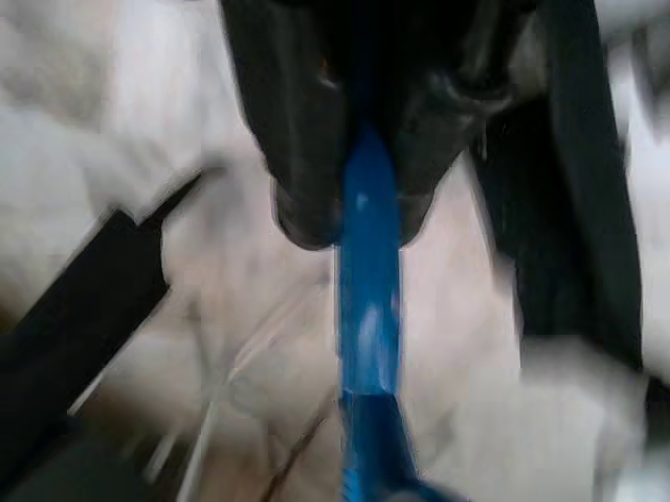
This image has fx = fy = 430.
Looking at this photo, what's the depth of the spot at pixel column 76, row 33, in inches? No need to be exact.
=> The spot at pixel column 76, row 33 is at a depth of 34 in.
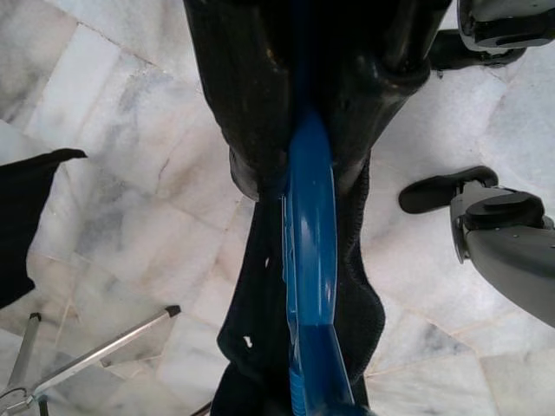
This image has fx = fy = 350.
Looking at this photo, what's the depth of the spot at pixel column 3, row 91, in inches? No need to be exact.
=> The spot at pixel column 3, row 91 is at a depth of 29 in.
